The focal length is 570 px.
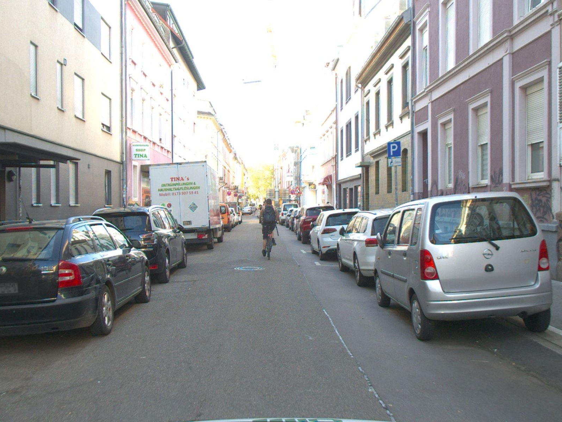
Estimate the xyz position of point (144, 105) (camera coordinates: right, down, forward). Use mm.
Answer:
(-7365, -5438, 30508)

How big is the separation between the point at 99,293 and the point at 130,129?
2110 centimetres

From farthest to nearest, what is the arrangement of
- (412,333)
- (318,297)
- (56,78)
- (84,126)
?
1. (84,126)
2. (56,78)
3. (318,297)
4. (412,333)

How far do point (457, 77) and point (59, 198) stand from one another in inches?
487

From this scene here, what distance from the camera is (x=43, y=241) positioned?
6.60m

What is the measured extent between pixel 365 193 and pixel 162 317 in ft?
79.5

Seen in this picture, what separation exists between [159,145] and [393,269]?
27.8 m

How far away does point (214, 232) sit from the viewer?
83.4 ft

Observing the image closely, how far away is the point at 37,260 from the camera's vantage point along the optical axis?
6.21 meters

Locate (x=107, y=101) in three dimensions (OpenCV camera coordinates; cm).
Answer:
(-710, -429, 2305)

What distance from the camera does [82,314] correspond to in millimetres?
6270

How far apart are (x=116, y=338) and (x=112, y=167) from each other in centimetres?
1775

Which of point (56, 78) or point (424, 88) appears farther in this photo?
point (424, 88)

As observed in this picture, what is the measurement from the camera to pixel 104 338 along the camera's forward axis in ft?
22.3

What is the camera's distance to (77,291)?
6.31 metres

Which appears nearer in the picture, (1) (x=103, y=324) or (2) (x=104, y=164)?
(1) (x=103, y=324)

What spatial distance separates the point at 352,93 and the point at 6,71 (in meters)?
24.6

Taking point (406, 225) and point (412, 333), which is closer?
point (412, 333)

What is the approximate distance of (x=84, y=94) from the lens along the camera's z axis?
65.4 ft

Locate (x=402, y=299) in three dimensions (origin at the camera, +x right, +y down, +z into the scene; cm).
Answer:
(168, 117, 793)

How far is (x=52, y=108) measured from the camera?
16.7m

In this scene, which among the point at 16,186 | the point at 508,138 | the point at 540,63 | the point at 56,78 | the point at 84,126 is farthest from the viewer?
the point at 84,126

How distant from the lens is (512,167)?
13.0m
